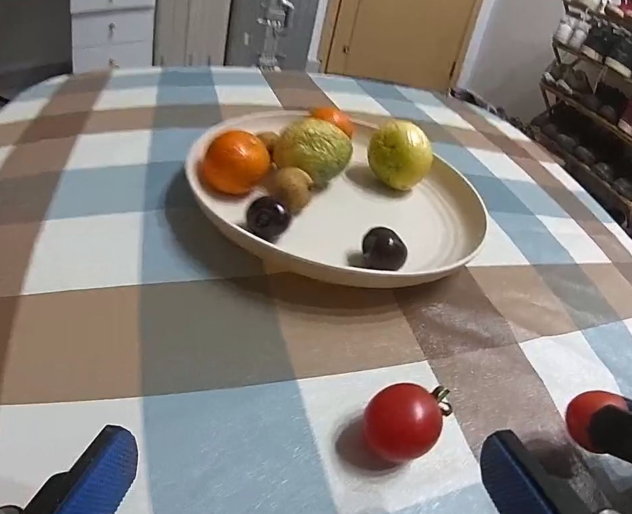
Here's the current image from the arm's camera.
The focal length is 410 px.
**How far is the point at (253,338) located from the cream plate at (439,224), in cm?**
About 16.3 cm.

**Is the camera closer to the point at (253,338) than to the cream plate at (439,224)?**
Yes.

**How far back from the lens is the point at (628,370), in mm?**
About 214 mm.

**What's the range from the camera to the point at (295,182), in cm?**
About 23.8 cm.

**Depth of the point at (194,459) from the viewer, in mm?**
About 132 mm.

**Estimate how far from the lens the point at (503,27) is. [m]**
About 2.066 m.

